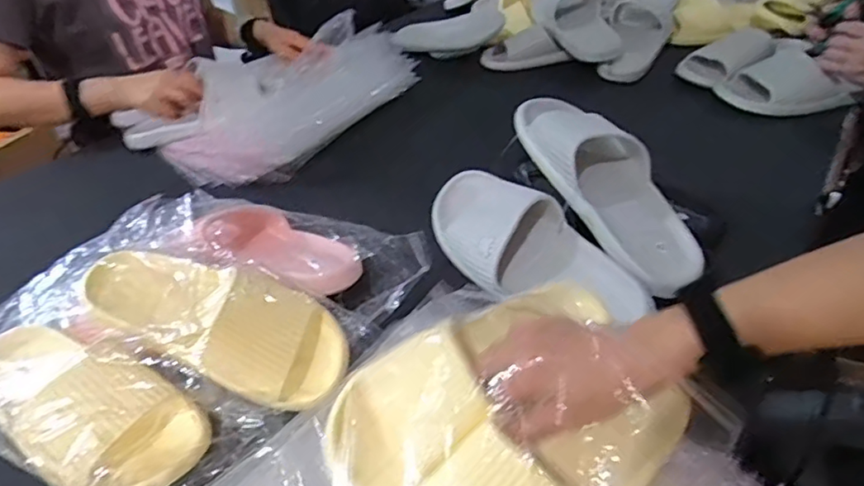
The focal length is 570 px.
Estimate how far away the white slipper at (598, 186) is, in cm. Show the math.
Edge pixels: (539, 98), (689, 283)
Physical size across the line of sight ≈ 25.2 cm
Size in pixels = √((689 - 539)² + (283 - 98)²) = 238 px
Depth = focal length · physical size / size in pixels = 570 · 25.2 / 238 = 60.4 cm
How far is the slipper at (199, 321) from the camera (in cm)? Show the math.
Edge pixels: (103, 257), (340, 380)
Physical size across the line of sight ≈ 23.8 cm
Size in pixels = √((340 - 103)² + (380 - 257)²) = 267 px
Depth = focal length · physical size / size in pixels = 570 · 23.8 / 267 = 50.8 cm
